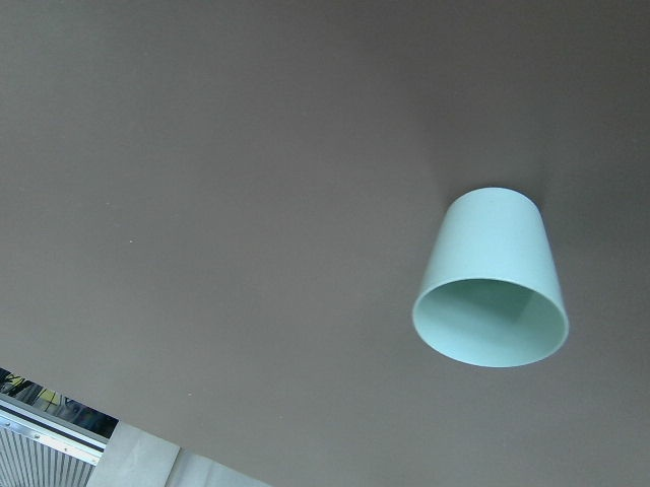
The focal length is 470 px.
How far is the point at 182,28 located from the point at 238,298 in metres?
0.24

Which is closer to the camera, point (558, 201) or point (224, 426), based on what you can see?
point (558, 201)

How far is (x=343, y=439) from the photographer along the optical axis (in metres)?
0.61

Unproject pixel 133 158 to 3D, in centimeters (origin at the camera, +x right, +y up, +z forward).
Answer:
(-13.8, 6.3, 34.1)

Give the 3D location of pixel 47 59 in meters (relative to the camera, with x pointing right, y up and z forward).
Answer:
(-0.176, 0.118, 0.297)

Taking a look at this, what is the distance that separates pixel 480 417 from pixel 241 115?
1.253 ft

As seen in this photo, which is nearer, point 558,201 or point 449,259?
point 449,259

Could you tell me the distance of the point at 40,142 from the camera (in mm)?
354

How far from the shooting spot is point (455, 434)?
524 millimetres

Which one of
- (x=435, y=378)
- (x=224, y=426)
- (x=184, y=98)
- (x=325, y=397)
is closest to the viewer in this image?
(x=184, y=98)

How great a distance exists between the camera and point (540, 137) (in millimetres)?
251

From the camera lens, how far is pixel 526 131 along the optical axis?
25.1 centimetres

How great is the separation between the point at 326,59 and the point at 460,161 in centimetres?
9.6

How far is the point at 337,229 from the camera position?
340 mm

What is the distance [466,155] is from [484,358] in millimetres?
116

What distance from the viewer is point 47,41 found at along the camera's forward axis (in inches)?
11.33

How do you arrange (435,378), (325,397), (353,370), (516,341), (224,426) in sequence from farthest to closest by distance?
(224,426)
(325,397)
(353,370)
(435,378)
(516,341)

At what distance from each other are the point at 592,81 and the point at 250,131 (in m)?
0.19

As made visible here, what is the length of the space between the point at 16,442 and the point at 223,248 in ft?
4.41

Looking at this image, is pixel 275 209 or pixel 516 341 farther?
pixel 275 209

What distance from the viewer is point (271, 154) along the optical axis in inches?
12.05

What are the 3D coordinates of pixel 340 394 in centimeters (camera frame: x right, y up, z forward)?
(1.7, -16.4, 52.3)

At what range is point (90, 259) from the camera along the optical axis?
0.45 meters
